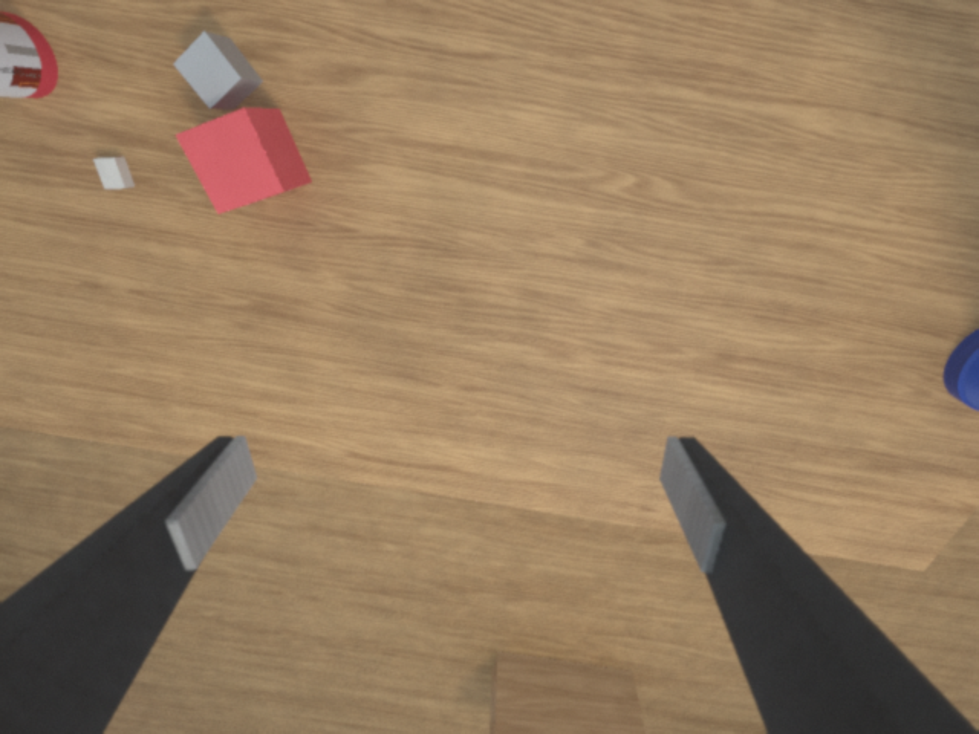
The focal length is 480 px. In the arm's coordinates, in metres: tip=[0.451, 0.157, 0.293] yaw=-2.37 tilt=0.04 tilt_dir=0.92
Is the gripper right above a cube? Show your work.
Cube: pixel (217, 71)
Where the gripper would land: (499, 213)
Offset right in the image ≈ -0.196 m
Offset up in the image ≈ 0.103 m
Image right, in the arm's axes = (cos(yaw), sin(yaw)) = (cos(-2.37), sin(-2.37)) = (-0.717, -0.697)
Image up, in the arm's axes = (-sin(yaw), cos(yaw)) = (0.697, -0.717)
Move = offset right × image right + offset up × image up = -0.196 × (-0.717, -0.697) + 0.103 × (0.697, -0.717) = (0.212, 0.063) m
Goal = tip + move = (0.451, 0.157) + (0.212, 0.063) = (0.663, 0.220) m
Length of the move = √(0.212² + 0.063²) = 0.221 m
Lined up (within 0.02 m)? 0.221 ≥ 0.02, so no
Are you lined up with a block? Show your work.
Block: pixel (243, 158)
Where the gripper would land: (499, 213)
Offset right in the image ≈ -0.180 m
Offset up in the image ≈ 0.048 m
Image right, in the arm's axes = (cos(yaw), sin(yaw)) = (cos(-2.37), sin(-2.37)) = (-0.717, -0.697)
Image up, in the arm's axes = (-sin(yaw), cos(yaw)) = (0.697, -0.717)
Move = offset right × image right + offset up × image up = -0.180 × (-0.717, -0.697) + 0.048 × (0.697, -0.717) = (0.163, 0.091) m
Goal = tip + move = (0.451, 0.157) + (0.163, 0.091) = (0.614, 0.248) m
Length of the move = √(0.163² + 0.091²) = 0.187 m
Lined up (within 0.02 m)? 0.187 ≥ 0.02, so no
